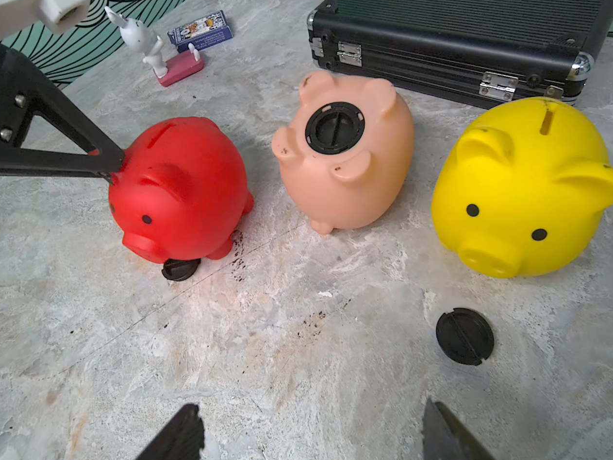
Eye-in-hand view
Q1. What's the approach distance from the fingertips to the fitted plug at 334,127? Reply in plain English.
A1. 18.5 cm or so.

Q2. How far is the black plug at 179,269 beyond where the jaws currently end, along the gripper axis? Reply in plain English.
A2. The black plug at 179,269: 19.7 cm.

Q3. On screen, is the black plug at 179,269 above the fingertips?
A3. Yes.

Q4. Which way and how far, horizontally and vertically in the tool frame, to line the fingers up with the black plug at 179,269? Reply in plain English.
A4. It's 11.8 cm left and 7.8 cm down in the gripper's frame.

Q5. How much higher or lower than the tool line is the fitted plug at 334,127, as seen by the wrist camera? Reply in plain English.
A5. 4.5 cm up in the wrist view.

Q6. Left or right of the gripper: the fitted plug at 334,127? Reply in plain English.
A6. Right!

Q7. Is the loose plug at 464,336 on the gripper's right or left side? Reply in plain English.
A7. Right, that's it.

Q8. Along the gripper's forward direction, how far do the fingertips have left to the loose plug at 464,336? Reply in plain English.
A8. 11.9 cm more.

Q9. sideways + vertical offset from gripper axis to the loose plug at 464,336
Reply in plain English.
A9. In the end effector's frame, pointing the fingers straight at the loose plug at 464,336 calls for a shift of 11.5 cm right and 8.0 cm down.

